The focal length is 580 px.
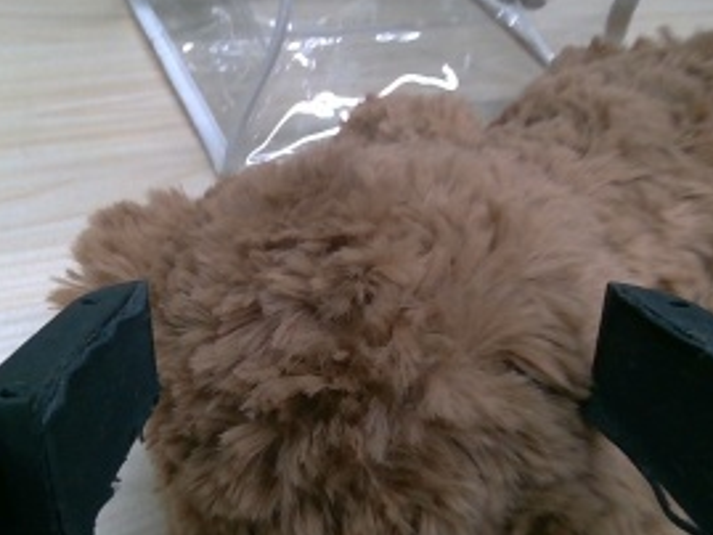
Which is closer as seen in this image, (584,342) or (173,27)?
(584,342)

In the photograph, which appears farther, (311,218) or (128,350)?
(311,218)

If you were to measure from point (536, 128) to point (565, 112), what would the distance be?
13 mm

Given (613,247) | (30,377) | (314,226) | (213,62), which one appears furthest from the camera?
(213,62)

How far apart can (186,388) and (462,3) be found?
1.306 feet

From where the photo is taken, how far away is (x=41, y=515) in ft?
0.21

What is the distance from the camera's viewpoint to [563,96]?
0.18 m

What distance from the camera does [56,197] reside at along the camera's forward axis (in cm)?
24.5

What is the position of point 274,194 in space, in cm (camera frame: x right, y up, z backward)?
(-1.7, 1.5, -12.1)

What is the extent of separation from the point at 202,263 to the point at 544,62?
34.9cm

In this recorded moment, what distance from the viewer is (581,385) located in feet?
0.33

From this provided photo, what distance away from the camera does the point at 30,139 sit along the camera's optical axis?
0.26 m

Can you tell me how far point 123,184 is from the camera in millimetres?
257

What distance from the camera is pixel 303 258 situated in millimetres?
107

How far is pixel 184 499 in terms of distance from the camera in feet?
0.36

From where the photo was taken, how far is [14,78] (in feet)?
0.94

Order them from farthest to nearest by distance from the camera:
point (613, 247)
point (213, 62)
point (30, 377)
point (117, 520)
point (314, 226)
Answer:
point (213, 62), point (117, 520), point (613, 247), point (314, 226), point (30, 377)

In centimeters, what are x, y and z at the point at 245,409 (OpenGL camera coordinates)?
(-2.0, -2.5, -9.9)

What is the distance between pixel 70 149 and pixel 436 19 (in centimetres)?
26.3

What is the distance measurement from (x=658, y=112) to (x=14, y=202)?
0.809 feet

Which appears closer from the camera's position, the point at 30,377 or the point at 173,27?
the point at 30,377

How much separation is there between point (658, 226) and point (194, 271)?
11.9cm

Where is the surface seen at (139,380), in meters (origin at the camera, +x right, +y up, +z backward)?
(-0.034, -0.018, -0.088)
